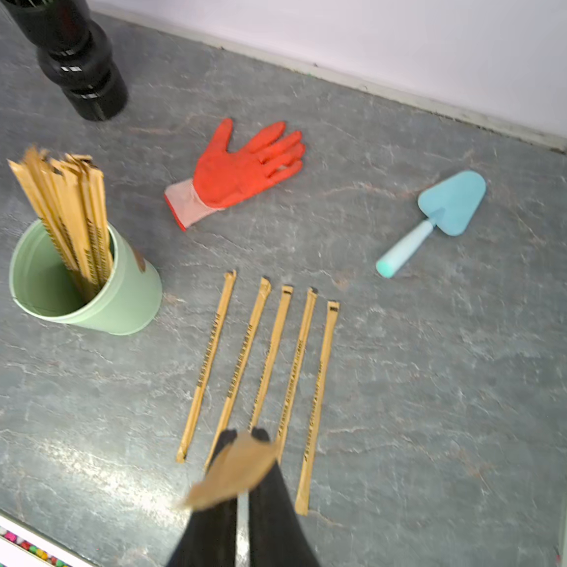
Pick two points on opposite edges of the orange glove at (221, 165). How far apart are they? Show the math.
Real span ≈ 19.8 cm
Edges: (165, 194), (279, 137)
Span in pixels = √((279 - 165)² + (194 - 137)²) = 127 px
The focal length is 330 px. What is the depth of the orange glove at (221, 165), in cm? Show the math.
Distance = focal length × real span / span in pixels = 330 × 19.8 / 127 = 51.4 cm
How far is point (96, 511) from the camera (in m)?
0.40
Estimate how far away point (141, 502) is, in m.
0.40
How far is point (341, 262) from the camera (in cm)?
47.0
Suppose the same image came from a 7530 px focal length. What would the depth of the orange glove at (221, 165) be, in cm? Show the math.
Distance = focal length × real span / span in pixels = 7530 × 19.8 / 127 = 1174.0 cm
